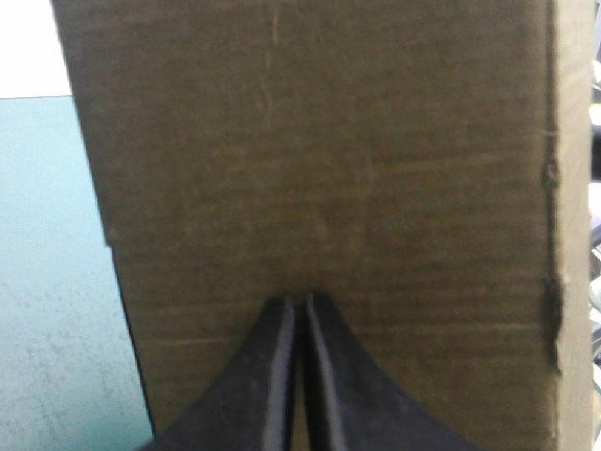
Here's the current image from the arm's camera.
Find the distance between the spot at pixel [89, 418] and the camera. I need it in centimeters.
I'd say 43.6cm.
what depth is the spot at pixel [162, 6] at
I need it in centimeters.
I'd say 10.6cm.
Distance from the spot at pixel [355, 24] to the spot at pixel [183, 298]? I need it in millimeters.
roughly 74mm
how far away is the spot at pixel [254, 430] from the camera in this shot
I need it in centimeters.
6.9cm from the camera.
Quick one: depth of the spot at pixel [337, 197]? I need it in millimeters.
That's 112mm.
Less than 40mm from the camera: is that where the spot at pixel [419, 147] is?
no
